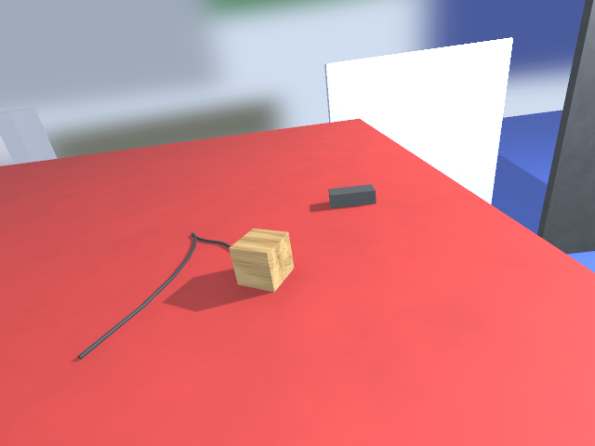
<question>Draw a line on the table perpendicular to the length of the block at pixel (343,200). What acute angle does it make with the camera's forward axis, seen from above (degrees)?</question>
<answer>1 deg</answer>
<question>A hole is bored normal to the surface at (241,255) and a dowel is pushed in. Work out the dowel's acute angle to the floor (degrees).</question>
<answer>0 deg</answer>
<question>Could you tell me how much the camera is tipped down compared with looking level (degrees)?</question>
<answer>24 deg</answer>
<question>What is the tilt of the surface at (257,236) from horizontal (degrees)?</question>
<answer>0 deg</answer>
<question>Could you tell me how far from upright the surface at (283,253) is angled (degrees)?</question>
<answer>0 deg</answer>
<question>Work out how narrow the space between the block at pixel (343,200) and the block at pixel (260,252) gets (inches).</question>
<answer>5.5 in</answer>
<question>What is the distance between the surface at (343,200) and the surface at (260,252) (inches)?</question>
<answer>7.3 in</answer>
